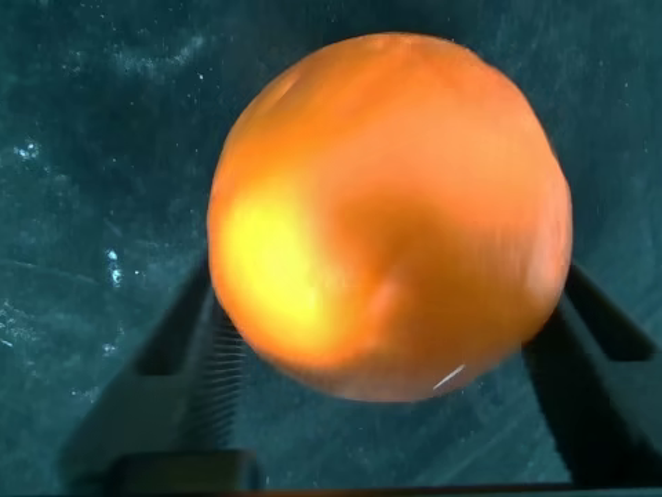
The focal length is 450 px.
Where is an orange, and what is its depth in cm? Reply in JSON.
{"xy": [389, 214], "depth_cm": 5.7}
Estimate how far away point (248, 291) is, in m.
0.063
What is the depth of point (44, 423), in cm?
12.2
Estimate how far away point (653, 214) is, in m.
0.216
